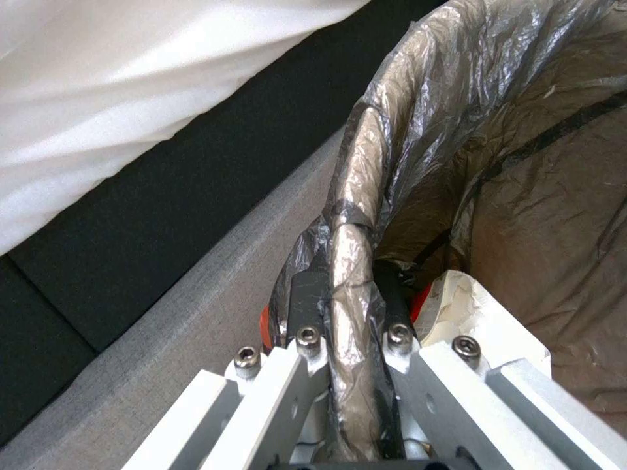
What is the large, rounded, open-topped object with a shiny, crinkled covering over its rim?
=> A lined trash bin
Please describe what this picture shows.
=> A gripper with pale metal fingers is positioned at the rim of a bin lined with a thin, dark, translucent plastic bag, beside a grey surface, a black surface and draped white material.
How far off is point (68, 260) from whoever took this picture? Answer in centimetres.
=> About 27.3 cm
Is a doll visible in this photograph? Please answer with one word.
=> No
Is point (217, 44) more distant from the camera than 50 cm?
=> No
Camera-to-trash bin @ (418, 130) range? Answer in centimetres.
=> About 13.9 cm
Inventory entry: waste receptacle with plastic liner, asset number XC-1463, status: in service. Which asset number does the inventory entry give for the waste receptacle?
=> XC-1463
The trash bin @ (418, 130) to point (181, 158), how far? Answer in centimetres.
=> About 24.4 cm
